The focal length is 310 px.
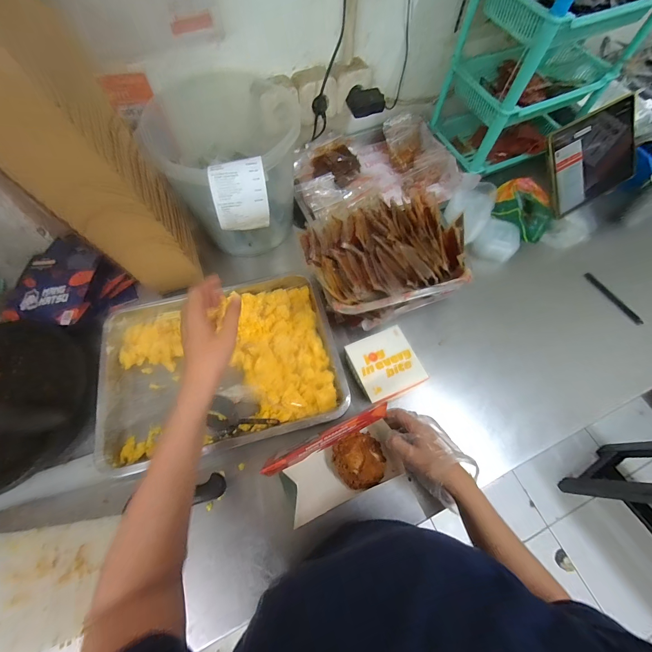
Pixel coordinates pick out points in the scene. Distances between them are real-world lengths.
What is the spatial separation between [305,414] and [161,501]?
0.240m

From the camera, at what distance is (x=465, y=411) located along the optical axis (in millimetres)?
619

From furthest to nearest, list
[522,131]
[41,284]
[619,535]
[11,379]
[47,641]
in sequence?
[619,535] → [522,131] → [41,284] → [11,379] → [47,641]

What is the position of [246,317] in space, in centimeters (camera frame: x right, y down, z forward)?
(-15.2, -1.7, 59.3)

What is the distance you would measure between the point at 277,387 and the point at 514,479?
4.131 ft

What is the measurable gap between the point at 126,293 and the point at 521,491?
5.109 feet

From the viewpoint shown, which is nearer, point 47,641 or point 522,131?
point 47,641

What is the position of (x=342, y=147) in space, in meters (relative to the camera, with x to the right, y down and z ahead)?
(0.040, -0.424, 0.730)

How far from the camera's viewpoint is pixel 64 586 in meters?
0.437

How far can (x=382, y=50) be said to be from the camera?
2.132 ft

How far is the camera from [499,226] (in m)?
0.643

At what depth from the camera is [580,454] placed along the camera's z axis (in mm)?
1325

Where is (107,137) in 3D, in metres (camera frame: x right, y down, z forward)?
(-0.258, -0.222, 0.363)

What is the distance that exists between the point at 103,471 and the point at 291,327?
0.360m

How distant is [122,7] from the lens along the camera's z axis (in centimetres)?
44.7

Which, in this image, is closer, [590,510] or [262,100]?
[262,100]

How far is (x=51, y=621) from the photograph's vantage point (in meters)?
0.424

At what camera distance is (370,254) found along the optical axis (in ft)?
1.662

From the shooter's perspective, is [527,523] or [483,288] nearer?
[483,288]

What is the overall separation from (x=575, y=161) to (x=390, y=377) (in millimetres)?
584

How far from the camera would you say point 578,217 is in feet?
2.204

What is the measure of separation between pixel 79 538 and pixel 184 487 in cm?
29.0

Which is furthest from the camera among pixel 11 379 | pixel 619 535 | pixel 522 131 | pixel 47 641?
pixel 619 535
